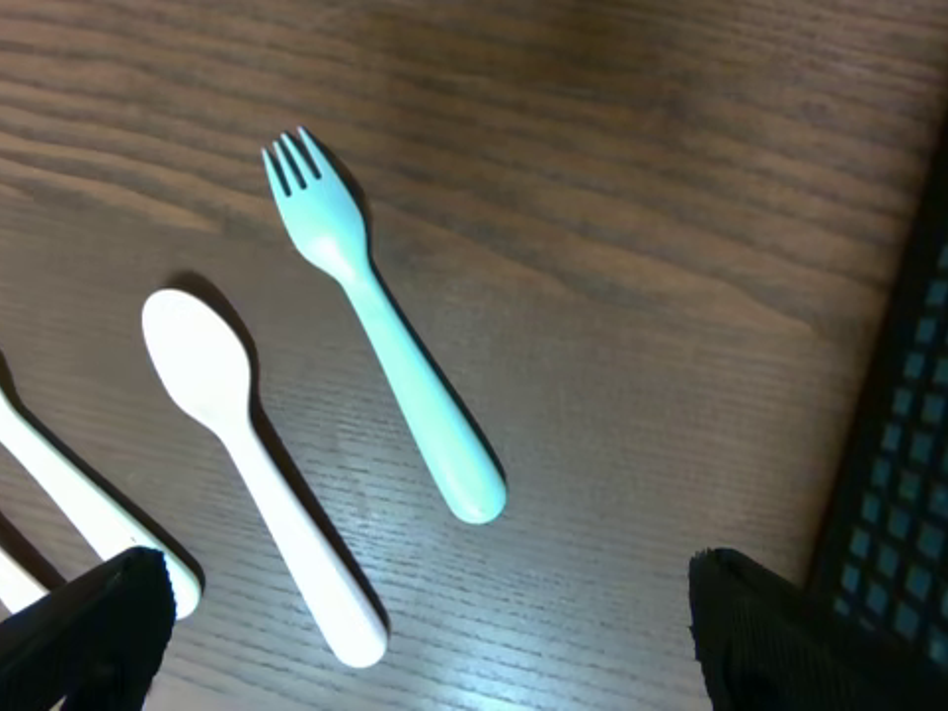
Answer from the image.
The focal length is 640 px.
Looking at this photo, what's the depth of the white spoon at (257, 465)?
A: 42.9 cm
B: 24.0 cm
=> B
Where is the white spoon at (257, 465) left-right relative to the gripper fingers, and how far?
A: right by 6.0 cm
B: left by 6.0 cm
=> B
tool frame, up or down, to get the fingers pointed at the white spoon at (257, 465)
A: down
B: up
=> A
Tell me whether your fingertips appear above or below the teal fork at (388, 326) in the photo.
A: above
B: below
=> B
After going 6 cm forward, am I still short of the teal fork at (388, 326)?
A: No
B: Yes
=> B
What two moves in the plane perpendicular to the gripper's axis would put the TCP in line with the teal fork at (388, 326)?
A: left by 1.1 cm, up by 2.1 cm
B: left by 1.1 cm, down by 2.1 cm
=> B
